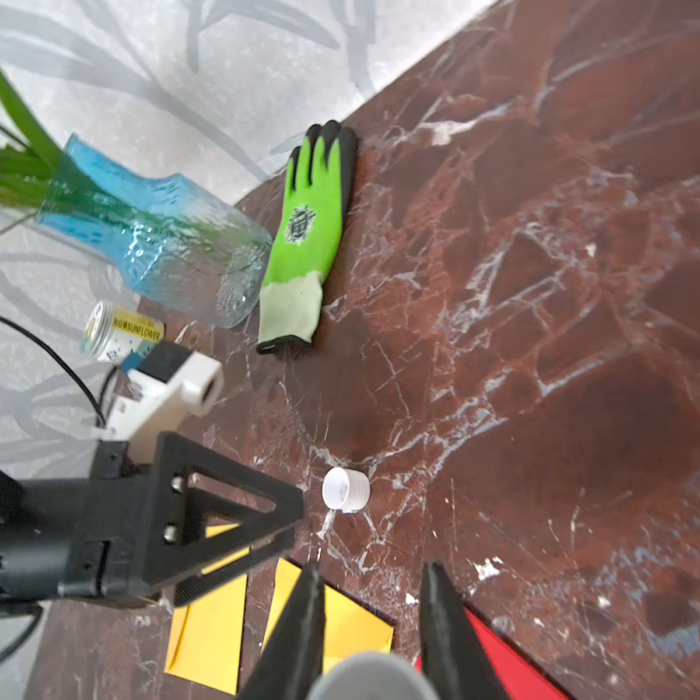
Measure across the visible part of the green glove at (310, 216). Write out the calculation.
Actual size ≈ 23.0 cm
Edges: (283, 346), (331, 120)
Apparent size = √((331 - 283)² + (346 - 120)²) = 231 px
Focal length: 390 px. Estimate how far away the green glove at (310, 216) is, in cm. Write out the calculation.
Distance from the camera = focal length × actual size / apparent size = 390 × 23.0 / 231 = 38.8 cm
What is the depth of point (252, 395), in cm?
39.6
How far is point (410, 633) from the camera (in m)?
0.071
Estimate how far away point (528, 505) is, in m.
0.197
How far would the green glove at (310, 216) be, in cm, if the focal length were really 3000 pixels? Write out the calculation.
Distance from the camera = focal length × actual size / apparent size = 3000 × 23.0 / 231 = 298.7 cm
